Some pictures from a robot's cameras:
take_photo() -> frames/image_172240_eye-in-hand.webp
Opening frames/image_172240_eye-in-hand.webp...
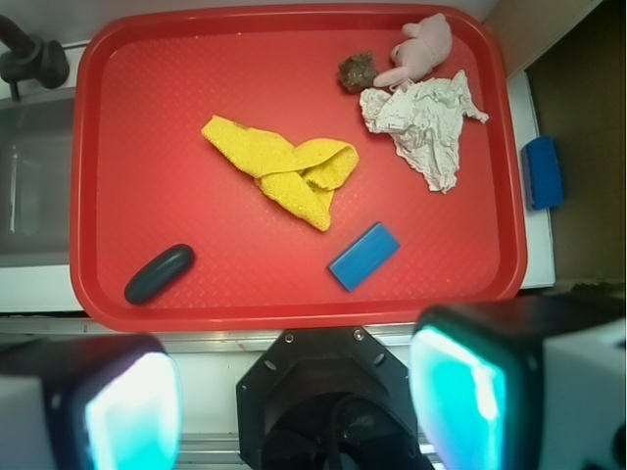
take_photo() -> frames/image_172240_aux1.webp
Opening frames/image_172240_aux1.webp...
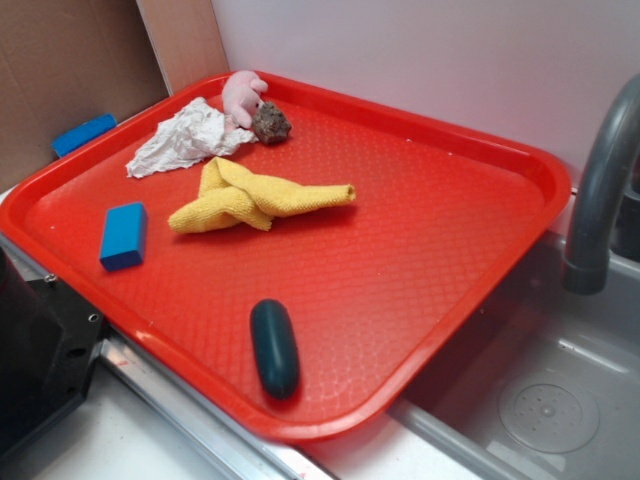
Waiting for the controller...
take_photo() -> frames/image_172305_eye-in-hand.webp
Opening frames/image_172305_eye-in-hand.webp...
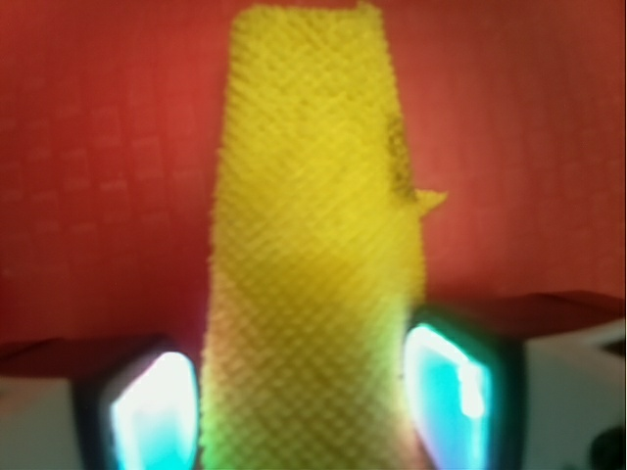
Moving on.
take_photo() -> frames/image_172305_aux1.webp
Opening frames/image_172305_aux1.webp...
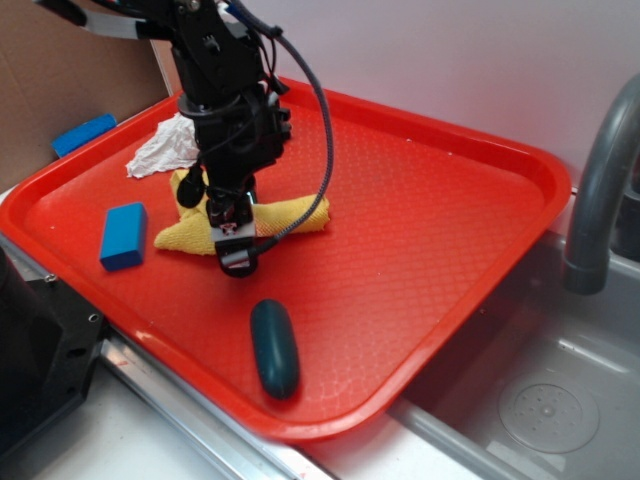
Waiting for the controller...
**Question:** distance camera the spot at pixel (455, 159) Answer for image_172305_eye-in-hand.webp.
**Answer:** ~8.0 cm

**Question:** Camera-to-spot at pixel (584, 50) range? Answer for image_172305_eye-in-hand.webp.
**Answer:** ~8.0 cm

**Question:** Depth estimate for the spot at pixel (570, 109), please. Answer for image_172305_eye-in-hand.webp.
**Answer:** ~8.1 cm

